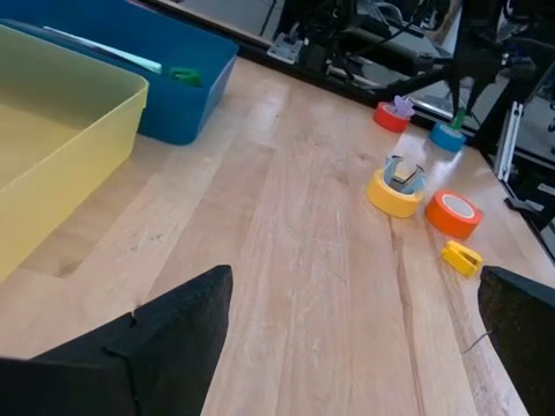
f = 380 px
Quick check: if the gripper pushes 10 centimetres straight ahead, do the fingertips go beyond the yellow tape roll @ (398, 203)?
Nope.
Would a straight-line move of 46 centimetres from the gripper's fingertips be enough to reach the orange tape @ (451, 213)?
Yep.
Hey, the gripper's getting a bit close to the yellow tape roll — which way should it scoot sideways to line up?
Right.
